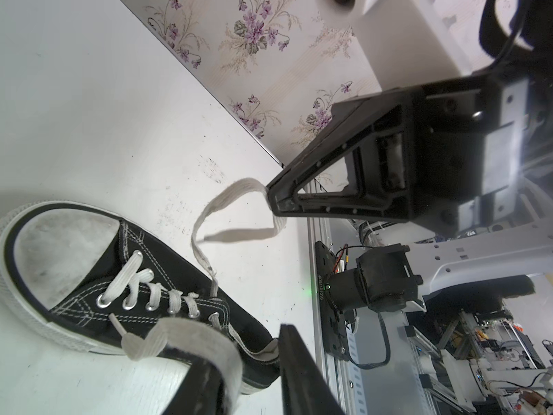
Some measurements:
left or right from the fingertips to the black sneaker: left
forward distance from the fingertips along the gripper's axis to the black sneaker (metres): 0.05
